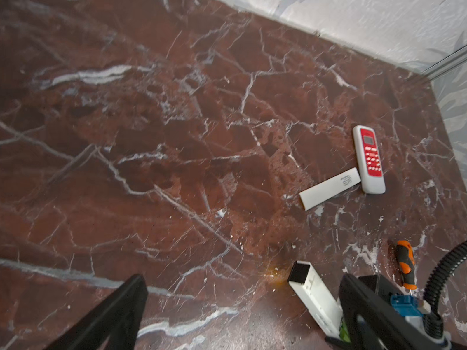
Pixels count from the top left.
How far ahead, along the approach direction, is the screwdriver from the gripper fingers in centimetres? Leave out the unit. 20.1
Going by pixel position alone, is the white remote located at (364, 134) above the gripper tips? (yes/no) yes
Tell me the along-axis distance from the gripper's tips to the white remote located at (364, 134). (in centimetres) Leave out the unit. 33.5
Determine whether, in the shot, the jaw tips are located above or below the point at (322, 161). below
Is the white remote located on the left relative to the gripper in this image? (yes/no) no
